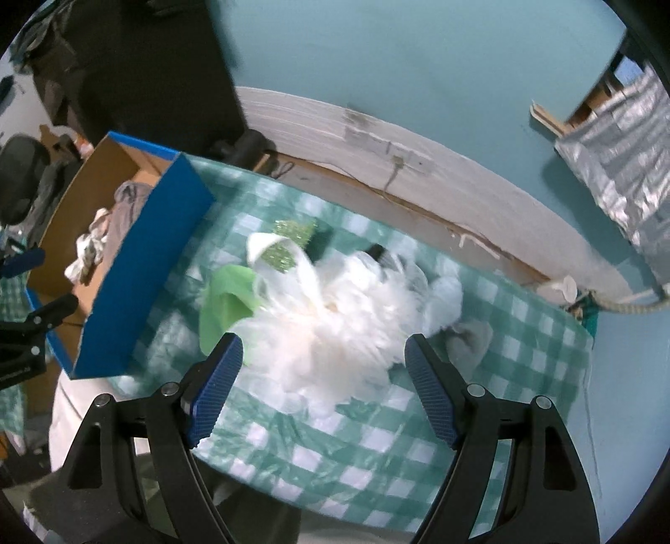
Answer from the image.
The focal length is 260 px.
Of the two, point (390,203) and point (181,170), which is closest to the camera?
The closer one is point (181,170).

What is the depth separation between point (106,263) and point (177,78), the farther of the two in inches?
Point (177,78) sits 11.0 inches further back.

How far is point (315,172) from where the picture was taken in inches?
Roughly 45.7 inches.

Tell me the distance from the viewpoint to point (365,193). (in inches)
I'd say 44.4 inches.

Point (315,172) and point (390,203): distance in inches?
Around 14.9 inches.

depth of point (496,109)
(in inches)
18.8 inches or so.

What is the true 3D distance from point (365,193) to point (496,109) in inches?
It's about 28.0 inches.

